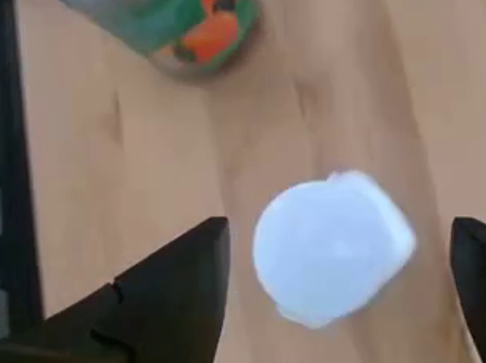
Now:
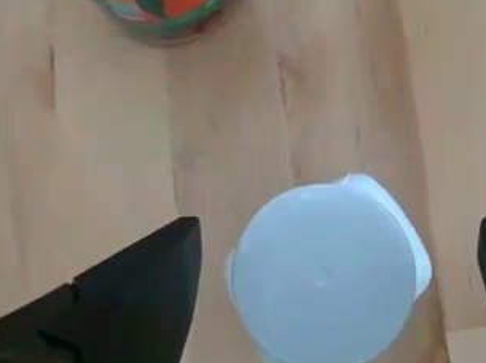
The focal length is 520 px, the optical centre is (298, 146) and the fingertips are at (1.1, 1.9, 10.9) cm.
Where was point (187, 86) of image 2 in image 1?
[223, 114]
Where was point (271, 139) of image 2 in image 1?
[296, 149]
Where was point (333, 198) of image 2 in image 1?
[325, 194]
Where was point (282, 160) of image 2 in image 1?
[307, 163]
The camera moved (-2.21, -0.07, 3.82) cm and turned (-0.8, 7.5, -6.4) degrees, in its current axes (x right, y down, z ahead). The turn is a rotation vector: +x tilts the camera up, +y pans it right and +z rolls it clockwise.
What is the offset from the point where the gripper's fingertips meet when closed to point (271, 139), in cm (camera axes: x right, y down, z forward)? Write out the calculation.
Same point in image 1: (296, 149)
Lens distortion: small
Corrected for the turn = (296, 149) rotated by (0.8, -7.5, 6.4) degrees = (228, 138)
Shift in x = 228 - 271 = -43 px
Pixels from centre = 228 - 298 = -70 px
Depth = (focal length * move right - pixels from centre * move ahead) / shift = (520 * (-2.21) - (-70) * 3.82) / (-43) = (-1149.2 - (-267.4)) / (-43) = -881.8 / (-43) = 20.5 cm
Right of the camera = (x - centre x) * depth / focal length = (271 - 298) * 20.5 / 520 = -1.1 cm
Down from the camera = (y - centre y) * depth / focal length = (139 - 146) * 20.5 / 520 = -0.3 cm
From the fingertips = (right, down, depth) - fingertips = (-1.1, -0.3, 20.5) - (1.1, 1.9, 10.9) = (-2.2, -2.2, 9.6) cm
Would the fingertips close on that exact spot? no
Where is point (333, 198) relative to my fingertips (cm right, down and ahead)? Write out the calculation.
Same point in image 1: (325, 194)
Lens distortion: small
Corrected for the turn = (325, 194) rotated by (0.8, -7.5, 6.4) degrees = (252, 186)
Shift in x = 252 - 333 = -81 px
Pixels from centre = 252 - 298 = -46 px
Depth = (focal length * move right - pixels from centre * move ahead) / shift = (520 * (-2.21) - (-46) * 3.82) / (-81) = (-1149.2 - (-175.72)) / (-81) = -973.48 / (-81) = 12.0 cm
Right of the camera = (x - centre x) * depth / focal length = (333 - 298) * 12.0 / 520 = 0.8 cm
Down from the camera = (y - centre y) * depth / focal length = (198 - 146) * 12.0 / 520 = 1.2 cm
From the fingertips = (right, down, depth) - fingertips = (0.8, 1.2, 12.0) - (1.1, 1.9, 10.9) = (-0.3, -0.7, 1.1) cm
Would the fingertips close on that exact spot? maybe
